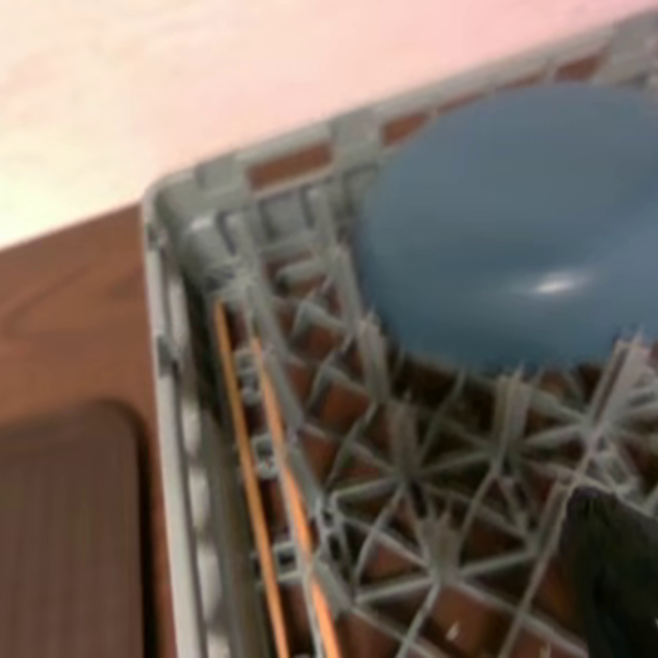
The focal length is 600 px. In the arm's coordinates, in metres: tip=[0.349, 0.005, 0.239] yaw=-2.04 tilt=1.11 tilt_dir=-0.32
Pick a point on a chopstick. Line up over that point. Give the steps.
Chopstick: at (264, 547)
Spot straight below the gripper: below the image
Gap right in the image ≈ -0.061 m
Gap up in the image ≈ 0.072 m
Image right, in the arm's axes = (cos(yaw), sin(yaw)) = (cos(-2.04), sin(-2.04)) = (-0.452, -0.892)
Image up, in the arm's axes = (-sin(yaw), cos(yaw)) = (0.892, -0.452)
Move = gap right × image right + gap up × image up = -0.061 × (-0.452, -0.892) + 0.072 × (0.892, -0.452) = (0.092, 0.022) m
New position = tip + move = (0.349, 0.005) + (0.092, 0.022) = (0.441, 0.027) m
Length of the move = √(0.092² + 0.022²) = 0.095 m
Already lined up (within 0.02 m)? 0.095 ≥ 0.02, so no
